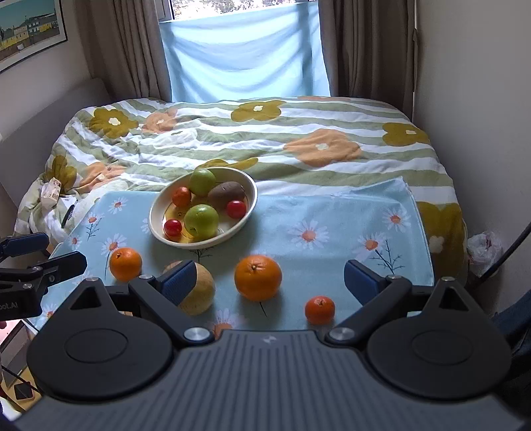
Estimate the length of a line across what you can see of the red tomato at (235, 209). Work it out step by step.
Physical size ≈ 3.3 cm
Endpoints: (226, 209), (246, 209)
Size in pixels = 246 − 226 = 20 px
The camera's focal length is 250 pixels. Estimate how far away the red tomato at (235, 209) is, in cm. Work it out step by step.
Distance = focal length × physical size ÷ size in pixels = 250 × 3.3 ÷ 20 = 41.2 cm
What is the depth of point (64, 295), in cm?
31.6
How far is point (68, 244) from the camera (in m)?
0.387
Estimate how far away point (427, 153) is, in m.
0.739
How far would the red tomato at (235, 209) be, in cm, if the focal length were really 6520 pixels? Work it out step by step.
Distance = focal length × physical size ÷ size in pixels = 6520 × 3.3 ÷ 20 = 1075.8 cm
